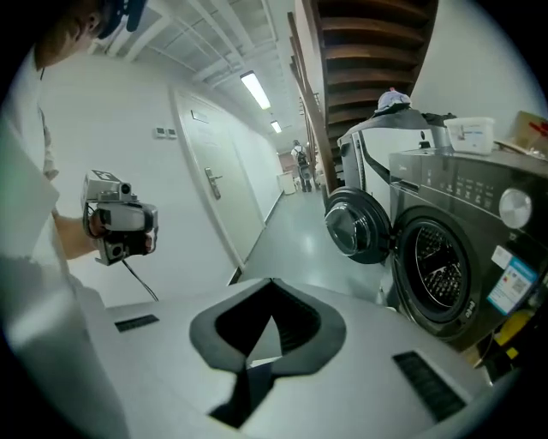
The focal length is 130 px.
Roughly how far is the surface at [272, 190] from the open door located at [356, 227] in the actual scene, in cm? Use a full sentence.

The segment joining the surface at [272, 190] and the open door located at [356, 227] has a length of 306.7 cm.

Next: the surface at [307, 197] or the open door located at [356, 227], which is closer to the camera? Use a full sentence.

From the camera's viewpoint, the closer of the surface at [307, 197] and the open door located at [356, 227] is the open door located at [356, 227].

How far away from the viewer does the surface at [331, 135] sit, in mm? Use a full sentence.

The camera is separated from the surface at [331, 135] by 1586 mm.

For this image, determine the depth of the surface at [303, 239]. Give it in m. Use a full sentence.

The distance from the camera to the surface at [303, 239] is 1.628 m.

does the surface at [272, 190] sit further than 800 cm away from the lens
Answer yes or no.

No

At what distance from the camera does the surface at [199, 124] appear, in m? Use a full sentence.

From the viewpoint of this photo, the surface at [199, 124] is 1.119 m away.

